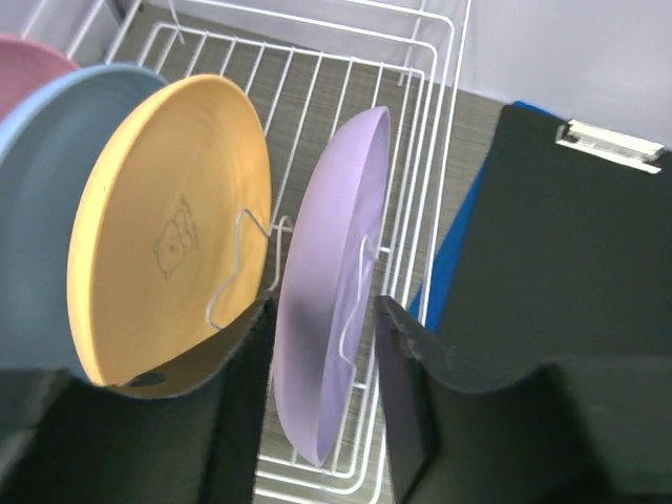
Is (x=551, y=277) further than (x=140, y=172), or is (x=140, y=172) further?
(x=551, y=277)

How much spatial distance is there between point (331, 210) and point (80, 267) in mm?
96

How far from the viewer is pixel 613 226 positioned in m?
0.37

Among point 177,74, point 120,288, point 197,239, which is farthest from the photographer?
point 177,74

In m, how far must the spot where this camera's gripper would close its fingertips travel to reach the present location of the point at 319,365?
0.02

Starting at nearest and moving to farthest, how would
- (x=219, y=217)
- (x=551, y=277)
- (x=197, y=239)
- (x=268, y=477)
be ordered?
(x=197, y=239) < (x=219, y=217) < (x=268, y=477) < (x=551, y=277)

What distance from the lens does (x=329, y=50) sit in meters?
0.42

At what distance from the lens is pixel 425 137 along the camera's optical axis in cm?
40.0

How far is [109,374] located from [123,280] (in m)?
0.04

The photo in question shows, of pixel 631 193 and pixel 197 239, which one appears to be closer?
pixel 197 239

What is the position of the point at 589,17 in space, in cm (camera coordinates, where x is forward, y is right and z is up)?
(31.9, 19.8, 18.6)

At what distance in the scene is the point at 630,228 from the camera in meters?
0.36

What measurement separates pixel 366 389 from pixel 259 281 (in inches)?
4.75

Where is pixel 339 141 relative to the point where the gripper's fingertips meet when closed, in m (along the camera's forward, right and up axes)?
(0.023, 0.004, 0.065)

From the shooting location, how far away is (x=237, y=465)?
3.36 inches

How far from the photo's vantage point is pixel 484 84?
0.41 m

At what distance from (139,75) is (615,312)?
39.0cm

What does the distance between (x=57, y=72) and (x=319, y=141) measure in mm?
213

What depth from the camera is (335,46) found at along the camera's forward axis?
0.42 m

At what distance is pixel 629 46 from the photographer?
331mm

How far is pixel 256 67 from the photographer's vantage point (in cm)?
41.6

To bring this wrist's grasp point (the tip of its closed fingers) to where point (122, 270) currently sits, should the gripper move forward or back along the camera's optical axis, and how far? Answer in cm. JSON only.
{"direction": "forward", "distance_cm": 3.3}

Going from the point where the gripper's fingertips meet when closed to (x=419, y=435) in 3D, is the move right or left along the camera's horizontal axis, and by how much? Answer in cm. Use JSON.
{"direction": "right", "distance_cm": 1.9}

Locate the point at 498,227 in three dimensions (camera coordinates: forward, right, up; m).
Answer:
(0.368, 0.144, 0.024)

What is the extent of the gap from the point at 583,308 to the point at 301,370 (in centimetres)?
28.9

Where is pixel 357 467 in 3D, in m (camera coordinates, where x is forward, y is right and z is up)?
(0.308, 0.015, -0.161)

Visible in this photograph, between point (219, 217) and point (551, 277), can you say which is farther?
point (551, 277)
